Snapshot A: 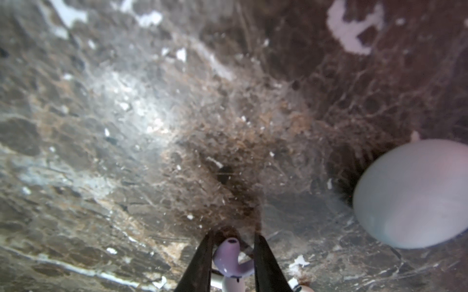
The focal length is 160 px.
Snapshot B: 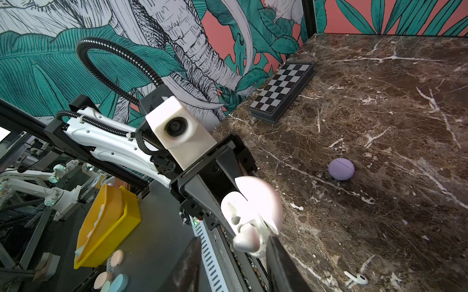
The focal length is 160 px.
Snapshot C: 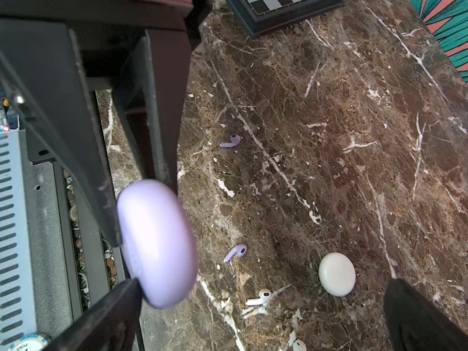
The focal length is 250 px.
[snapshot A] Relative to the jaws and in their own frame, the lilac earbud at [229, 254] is 2 millimetres to the left, 2 millimetres down and 5 millimetres back.
